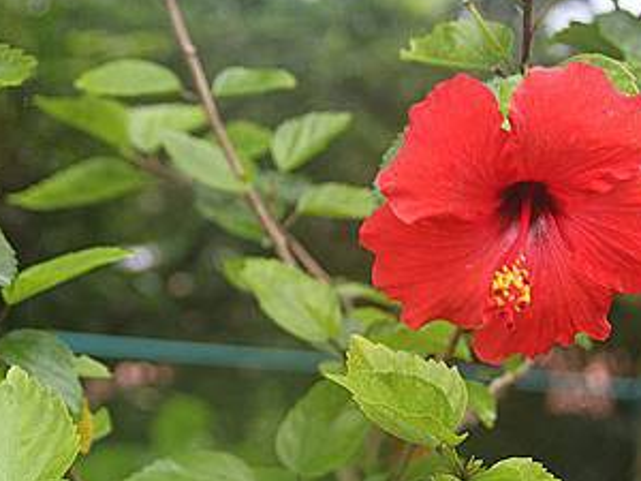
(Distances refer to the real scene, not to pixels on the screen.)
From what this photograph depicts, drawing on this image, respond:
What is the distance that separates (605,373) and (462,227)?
437 centimetres

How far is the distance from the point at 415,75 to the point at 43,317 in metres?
2.07

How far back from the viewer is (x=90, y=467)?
3264 mm

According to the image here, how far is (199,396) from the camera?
4.94m

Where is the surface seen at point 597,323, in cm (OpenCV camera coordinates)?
(12, 4, 65)

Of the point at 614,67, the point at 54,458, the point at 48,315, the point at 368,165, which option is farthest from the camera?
the point at 368,165

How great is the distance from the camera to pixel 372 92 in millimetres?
4963

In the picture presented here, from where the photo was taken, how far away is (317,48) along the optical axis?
16.9ft

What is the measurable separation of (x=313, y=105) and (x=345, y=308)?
3813 millimetres

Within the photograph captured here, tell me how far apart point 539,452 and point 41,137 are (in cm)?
214

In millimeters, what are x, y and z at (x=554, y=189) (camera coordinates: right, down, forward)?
(100, -22, 637)

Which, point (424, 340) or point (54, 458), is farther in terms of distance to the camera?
point (424, 340)

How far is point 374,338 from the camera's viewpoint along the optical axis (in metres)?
0.83

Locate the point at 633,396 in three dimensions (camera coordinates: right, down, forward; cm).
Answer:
(92, 46, 442)

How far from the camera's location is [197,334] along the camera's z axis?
180 inches

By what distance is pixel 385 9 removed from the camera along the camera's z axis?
5758 mm

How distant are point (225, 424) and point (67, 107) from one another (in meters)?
3.85

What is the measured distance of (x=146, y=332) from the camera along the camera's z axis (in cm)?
408

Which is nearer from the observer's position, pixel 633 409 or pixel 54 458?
pixel 54 458

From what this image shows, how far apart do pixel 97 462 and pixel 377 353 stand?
294 cm

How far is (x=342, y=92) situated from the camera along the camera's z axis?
4948 mm

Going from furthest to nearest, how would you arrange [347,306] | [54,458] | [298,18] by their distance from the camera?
1. [298,18]
2. [347,306]
3. [54,458]

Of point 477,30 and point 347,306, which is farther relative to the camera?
point 347,306
